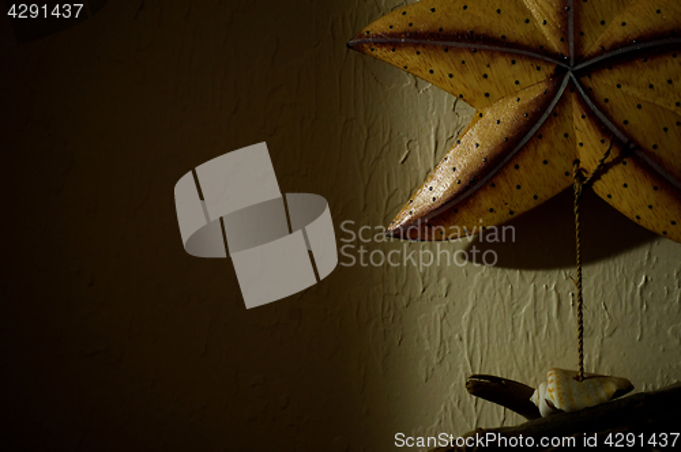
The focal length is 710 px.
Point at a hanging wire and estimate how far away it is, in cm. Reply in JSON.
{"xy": [578, 244], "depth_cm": 34.2}
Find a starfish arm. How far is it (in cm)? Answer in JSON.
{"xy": [496, 168], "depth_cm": 33.8}
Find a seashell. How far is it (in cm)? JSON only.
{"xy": [576, 391], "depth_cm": 32.3}
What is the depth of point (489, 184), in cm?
34.0
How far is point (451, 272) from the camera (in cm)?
38.6
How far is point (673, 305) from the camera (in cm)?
36.5
